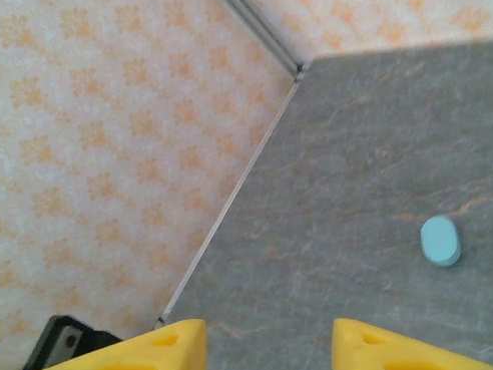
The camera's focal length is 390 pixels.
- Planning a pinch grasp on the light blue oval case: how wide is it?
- 1.7 inches.
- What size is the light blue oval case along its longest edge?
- 2.4 inches.
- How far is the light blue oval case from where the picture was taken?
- 18.7 inches.
